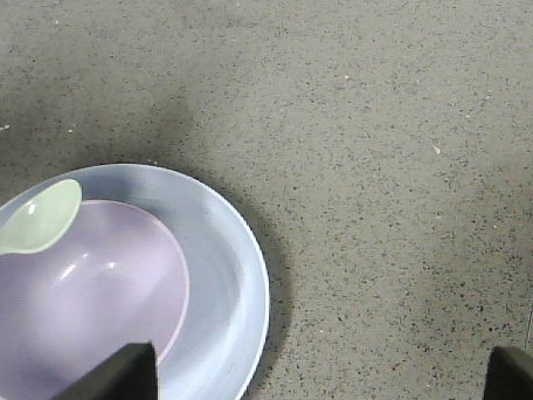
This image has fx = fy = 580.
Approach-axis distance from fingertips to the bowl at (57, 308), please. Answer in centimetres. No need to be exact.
approximately 26 centimetres
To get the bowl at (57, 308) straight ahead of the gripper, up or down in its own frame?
down
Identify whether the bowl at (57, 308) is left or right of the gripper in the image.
left
